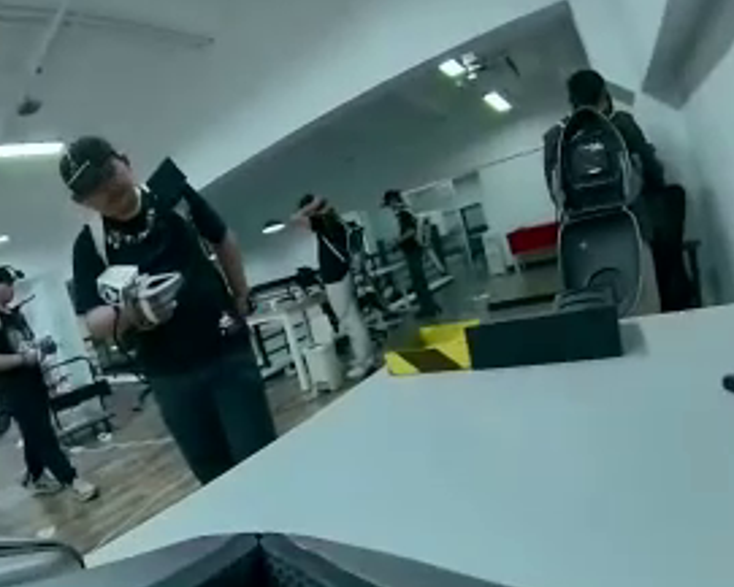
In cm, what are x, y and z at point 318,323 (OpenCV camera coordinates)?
(-39.1, 24.3, 332.8)

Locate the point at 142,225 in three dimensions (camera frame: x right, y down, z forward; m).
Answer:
(-0.607, -0.198, 1.004)

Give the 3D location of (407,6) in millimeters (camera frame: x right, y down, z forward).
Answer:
(339, -1860, 2455)

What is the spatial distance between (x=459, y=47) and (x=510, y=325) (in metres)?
2.37

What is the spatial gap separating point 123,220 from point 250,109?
2600 mm

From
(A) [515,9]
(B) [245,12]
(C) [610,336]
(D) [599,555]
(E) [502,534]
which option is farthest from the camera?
(B) [245,12]

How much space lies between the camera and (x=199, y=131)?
3.49 meters

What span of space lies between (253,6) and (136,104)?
1786 millimetres

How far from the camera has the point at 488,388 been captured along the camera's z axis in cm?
61.9

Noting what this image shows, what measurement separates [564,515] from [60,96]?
15.312ft

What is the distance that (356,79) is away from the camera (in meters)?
2.73

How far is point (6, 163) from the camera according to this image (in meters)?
3.61

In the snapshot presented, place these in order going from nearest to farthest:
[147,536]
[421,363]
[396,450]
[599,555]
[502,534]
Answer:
1. [599,555]
2. [502,534]
3. [147,536]
4. [396,450]
5. [421,363]

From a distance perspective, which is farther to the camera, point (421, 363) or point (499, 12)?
point (499, 12)

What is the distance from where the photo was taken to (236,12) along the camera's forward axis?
302.1 cm

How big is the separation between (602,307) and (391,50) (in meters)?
2.55

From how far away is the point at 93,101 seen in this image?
11.262ft

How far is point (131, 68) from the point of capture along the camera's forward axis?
128.44 inches

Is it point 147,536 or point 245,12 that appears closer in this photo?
point 147,536

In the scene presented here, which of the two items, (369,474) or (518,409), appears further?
(518,409)

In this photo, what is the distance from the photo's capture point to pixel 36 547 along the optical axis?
8.7cm

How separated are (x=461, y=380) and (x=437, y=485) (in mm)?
308

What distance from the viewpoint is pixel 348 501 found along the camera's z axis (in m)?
0.39
